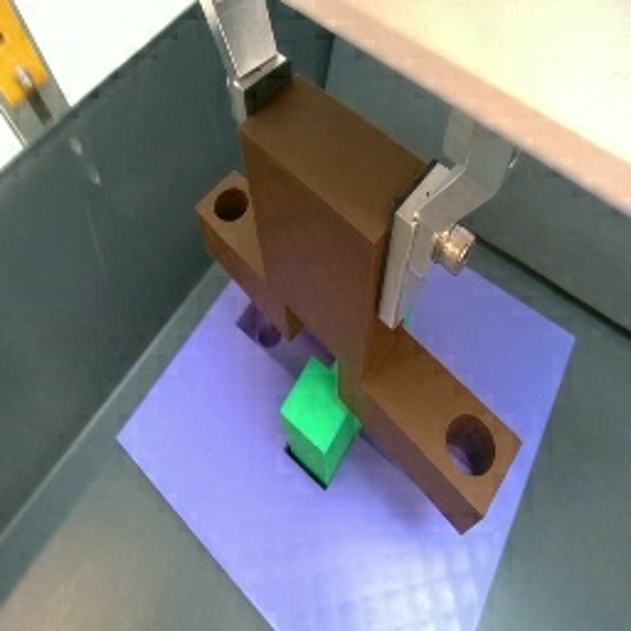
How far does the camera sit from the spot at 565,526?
10.7 in
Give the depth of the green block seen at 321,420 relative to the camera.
7.9 in
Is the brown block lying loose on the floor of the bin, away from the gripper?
No, the brown block is held between the gripper's metal fingers.
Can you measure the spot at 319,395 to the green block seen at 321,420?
0.4 in
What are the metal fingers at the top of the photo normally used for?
Gripping and holding objects
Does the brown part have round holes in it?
Yes, it does.
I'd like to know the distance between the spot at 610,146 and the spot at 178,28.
12.0 in
